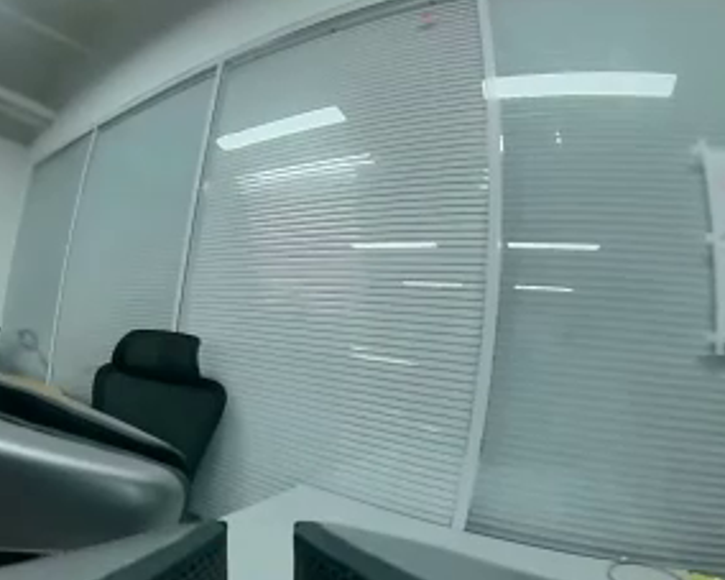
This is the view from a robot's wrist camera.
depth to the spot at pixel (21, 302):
1.8 metres
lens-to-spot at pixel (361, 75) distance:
1.2 metres
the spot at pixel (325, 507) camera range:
0.9 metres
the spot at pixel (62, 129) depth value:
2.0 metres
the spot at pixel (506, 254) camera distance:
0.9 metres
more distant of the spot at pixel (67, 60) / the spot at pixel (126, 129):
the spot at pixel (67, 60)
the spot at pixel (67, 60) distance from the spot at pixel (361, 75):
2.7 metres
